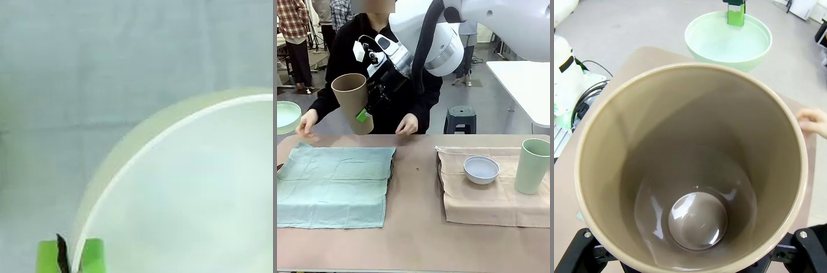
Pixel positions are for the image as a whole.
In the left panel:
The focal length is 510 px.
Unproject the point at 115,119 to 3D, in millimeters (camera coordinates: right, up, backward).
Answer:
(-17, 14, -411)

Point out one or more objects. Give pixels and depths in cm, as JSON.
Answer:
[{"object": "glossy mint green round bowl", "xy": [235, 213], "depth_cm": 18.2}]

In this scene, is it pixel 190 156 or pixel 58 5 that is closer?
pixel 190 156

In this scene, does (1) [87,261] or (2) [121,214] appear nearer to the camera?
(1) [87,261]

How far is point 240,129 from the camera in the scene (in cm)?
16.4

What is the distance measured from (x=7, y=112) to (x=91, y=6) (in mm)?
109

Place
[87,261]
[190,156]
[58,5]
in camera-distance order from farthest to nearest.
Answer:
[58,5]
[190,156]
[87,261]

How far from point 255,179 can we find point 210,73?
0.256 metres

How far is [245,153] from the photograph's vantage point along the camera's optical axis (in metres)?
0.170

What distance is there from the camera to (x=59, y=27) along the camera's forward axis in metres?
0.395

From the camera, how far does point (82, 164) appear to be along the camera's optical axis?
41.3 cm

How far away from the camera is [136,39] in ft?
1.337

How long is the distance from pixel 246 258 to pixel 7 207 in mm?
258

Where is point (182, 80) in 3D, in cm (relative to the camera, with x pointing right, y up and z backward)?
(3.8, 4.6, -41.8)

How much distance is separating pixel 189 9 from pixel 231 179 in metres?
0.268

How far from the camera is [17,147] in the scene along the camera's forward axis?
40.1cm

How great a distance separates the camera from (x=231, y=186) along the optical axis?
17.7cm

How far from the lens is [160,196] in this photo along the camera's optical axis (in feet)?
0.563
